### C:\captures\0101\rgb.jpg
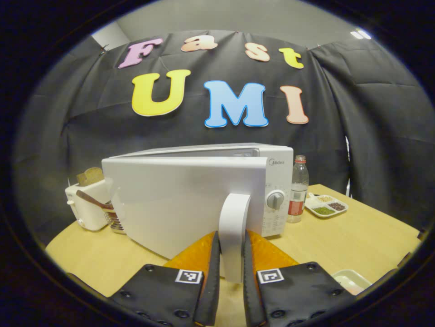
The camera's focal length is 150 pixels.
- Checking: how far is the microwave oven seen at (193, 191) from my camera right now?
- about 5.6 in
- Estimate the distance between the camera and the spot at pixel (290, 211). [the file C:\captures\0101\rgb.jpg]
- about 15.1 in
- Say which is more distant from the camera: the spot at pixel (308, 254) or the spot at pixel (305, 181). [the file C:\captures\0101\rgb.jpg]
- the spot at pixel (305, 181)
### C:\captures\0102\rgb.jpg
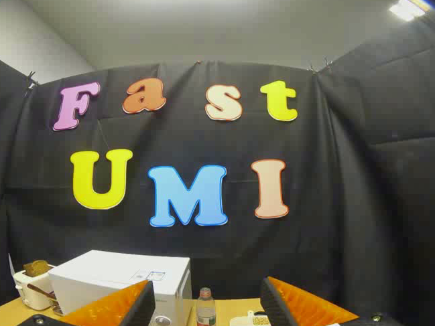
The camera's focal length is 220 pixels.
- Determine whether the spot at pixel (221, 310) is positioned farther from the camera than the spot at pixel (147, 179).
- no
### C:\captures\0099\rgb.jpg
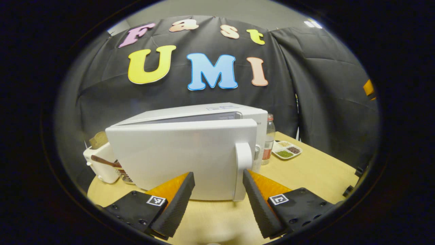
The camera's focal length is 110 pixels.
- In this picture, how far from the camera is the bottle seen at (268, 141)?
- about 14.6 in
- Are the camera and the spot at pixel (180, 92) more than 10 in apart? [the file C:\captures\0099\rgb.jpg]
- yes
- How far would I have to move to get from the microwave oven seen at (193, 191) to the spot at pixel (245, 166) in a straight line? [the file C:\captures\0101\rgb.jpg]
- about 2.3 in
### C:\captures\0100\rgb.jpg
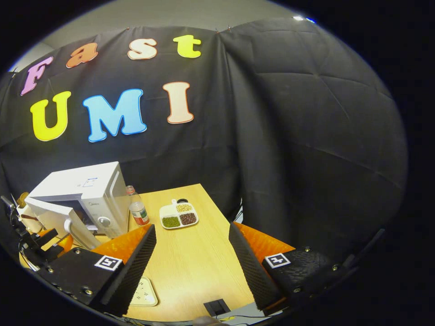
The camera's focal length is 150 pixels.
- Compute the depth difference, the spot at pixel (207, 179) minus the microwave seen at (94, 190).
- about 26.9 in
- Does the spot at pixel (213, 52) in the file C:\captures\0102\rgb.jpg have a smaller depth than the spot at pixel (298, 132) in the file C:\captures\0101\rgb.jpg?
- no
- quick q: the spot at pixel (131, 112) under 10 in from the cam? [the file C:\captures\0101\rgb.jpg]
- no
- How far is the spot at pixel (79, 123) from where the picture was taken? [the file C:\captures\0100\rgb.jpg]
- about 19.5 in
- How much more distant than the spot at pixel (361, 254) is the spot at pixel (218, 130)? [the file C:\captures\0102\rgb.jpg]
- about 15.8 in
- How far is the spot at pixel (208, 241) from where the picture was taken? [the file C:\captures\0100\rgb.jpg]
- about 17.1 in
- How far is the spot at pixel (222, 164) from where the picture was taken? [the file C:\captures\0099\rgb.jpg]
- about 7.0 in
